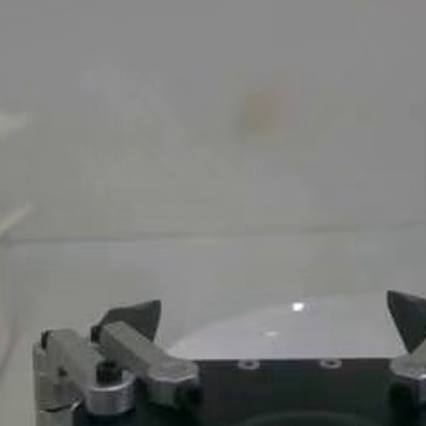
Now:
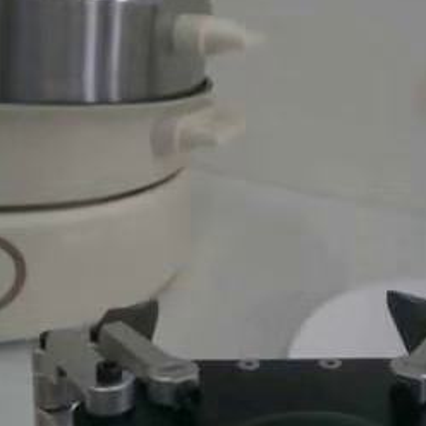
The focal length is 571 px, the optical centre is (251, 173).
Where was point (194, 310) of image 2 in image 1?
[16, 411]
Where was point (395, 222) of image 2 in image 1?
[240, 252]
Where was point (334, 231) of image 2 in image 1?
[176, 278]
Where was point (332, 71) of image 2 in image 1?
[148, 119]
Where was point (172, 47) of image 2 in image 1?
out of view
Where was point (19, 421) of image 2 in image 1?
out of view
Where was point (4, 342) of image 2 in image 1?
out of view
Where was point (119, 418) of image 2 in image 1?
on the gripper
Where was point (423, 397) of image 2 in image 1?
on the gripper
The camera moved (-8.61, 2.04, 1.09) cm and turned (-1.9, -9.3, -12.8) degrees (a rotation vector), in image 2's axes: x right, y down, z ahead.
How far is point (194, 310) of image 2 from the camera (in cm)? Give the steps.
In image 1: (16, 411)
Lens distortion: small
Corrected for the turn = (16, 411) rotated by (1.9, 9.3, 12.8) degrees = (79, 333)
Disparity in x = 79 - 194 = -115 px
Pixels from centre = 79 - 251 = -172 px
Depth = (focal length * move right - pixels from centre * move ahead) / disparity = (571 * (-8.61) - (-172) * 1.09) / (-115) = (-4916.31 - (-187.48)) / (-115) = -4728.83 / (-115) = 41.1 cm
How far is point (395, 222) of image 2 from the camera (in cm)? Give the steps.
In image 1: (240, 252)
Lens distortion: small
Corrected for the turn = (240, 252) rotated by (1.9, 9.3, 12.8) degrees = (317, 239)
Disparity in x = 317 - 395 = -78 px
Pixels from centre = 317 - 251 = 66 px
Depth = (focal length * move right - pixels from centre * move ahead) / disparity = (571 * (-8.61) - 66 * 1.09) / (-78) = (-4916.31 - 71.94) / (-78) = -4988.25 / (-78) = 64.0 cm
